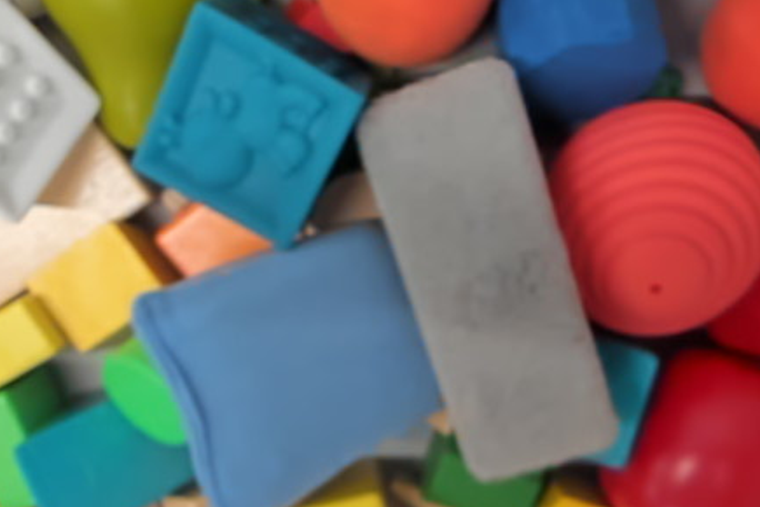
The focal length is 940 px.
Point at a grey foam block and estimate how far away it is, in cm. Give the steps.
Location: (448, 144)
Opposite edges: (427, 81), (547, 466)
Span in pixels = sqrt((547 - 427)^2 + (466 - 81)^2) = 403 px
Physical span ≈ 12.1 cm
Depth = focal length * physical span / span in pixels = 940 * 12.1 / 403 = 28.2 cm
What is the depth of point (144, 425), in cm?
34.0
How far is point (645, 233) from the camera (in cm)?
27.9
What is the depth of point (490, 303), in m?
0.28
